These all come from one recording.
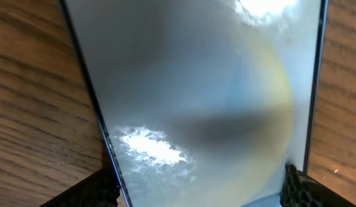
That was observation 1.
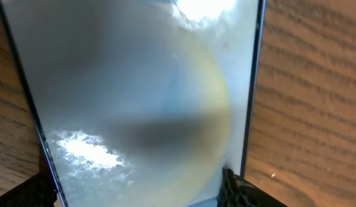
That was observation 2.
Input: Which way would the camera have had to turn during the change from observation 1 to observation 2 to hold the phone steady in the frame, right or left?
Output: left
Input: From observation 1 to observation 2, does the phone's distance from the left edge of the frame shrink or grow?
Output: shrink
